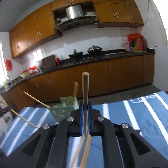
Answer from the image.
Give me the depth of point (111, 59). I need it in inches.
50.9 in.

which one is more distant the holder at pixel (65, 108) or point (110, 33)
Point (110, 33).

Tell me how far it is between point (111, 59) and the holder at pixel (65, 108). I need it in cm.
125.7 cm.

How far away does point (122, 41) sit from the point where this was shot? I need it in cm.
160.9 cm.

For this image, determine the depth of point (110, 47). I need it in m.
1.697 m.

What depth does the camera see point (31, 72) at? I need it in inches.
72.7 in.

